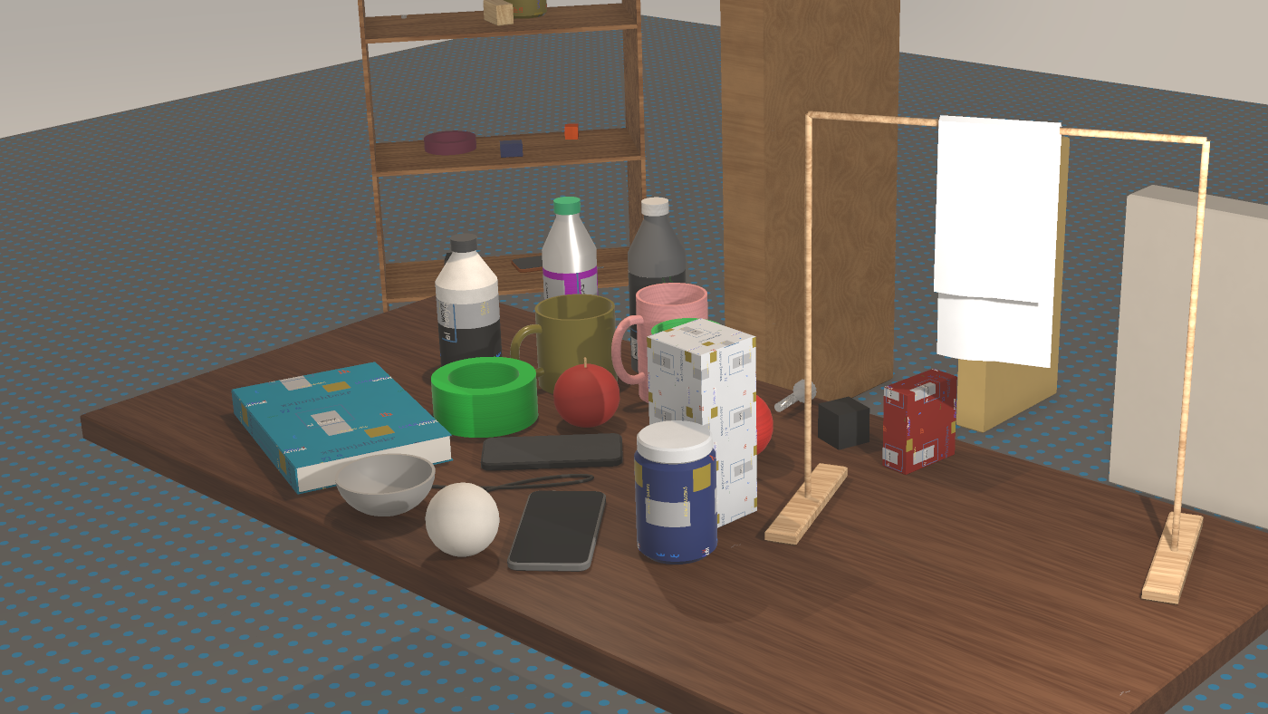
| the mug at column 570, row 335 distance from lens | 2.04m |
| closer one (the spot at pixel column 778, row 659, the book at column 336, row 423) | the spot at pixel column 778, row 659 |
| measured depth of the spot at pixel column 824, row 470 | 1.83m |
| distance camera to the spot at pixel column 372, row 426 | 1.93m |
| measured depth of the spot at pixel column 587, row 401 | 1.94m |
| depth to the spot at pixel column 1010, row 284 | 1.62m |
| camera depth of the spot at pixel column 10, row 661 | 2.96m |
